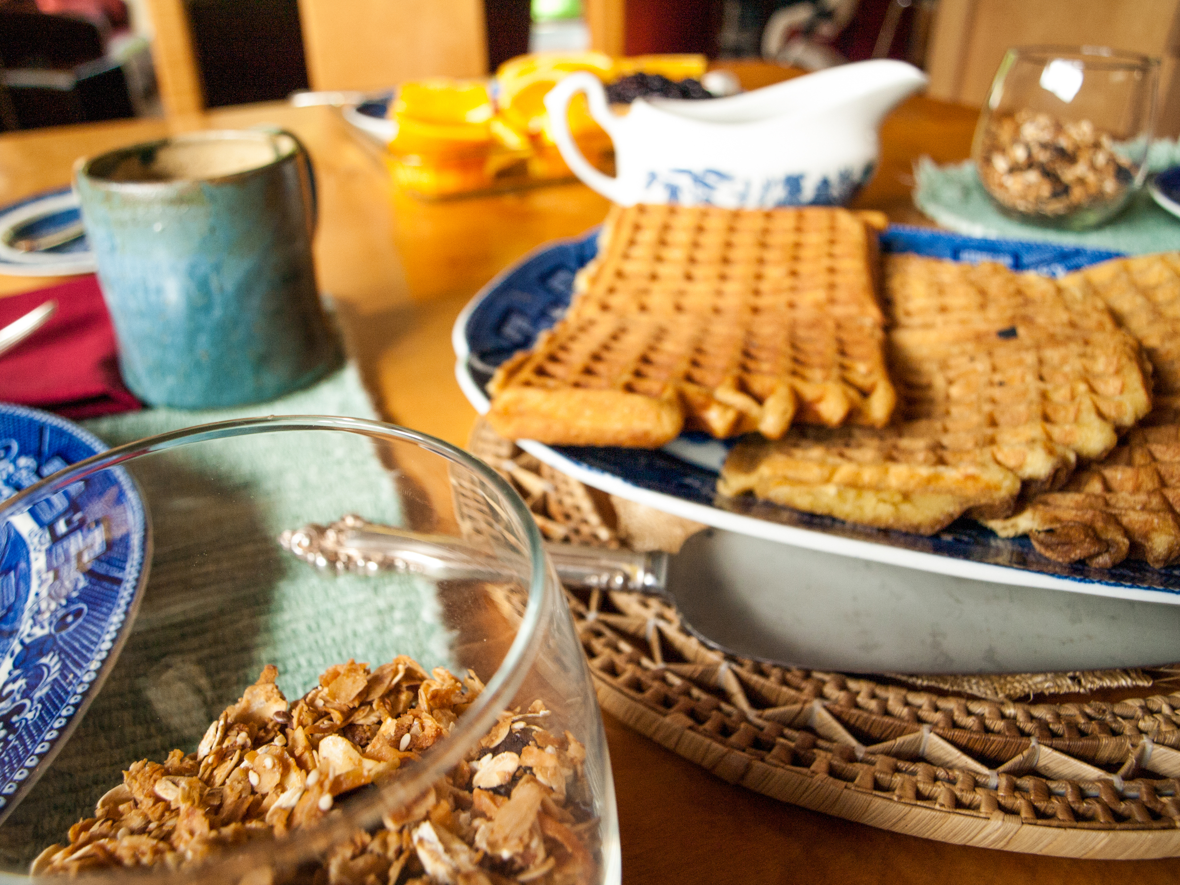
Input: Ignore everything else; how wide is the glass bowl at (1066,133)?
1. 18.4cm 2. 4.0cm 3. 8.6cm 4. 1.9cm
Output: 3
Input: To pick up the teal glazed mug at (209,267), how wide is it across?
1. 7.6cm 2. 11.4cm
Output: 1
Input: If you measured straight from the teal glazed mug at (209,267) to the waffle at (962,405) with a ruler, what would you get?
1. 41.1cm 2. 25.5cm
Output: 2
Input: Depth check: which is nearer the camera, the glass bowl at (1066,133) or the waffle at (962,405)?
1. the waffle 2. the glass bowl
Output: 1
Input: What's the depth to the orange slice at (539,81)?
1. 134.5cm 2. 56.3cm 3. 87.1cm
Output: 2
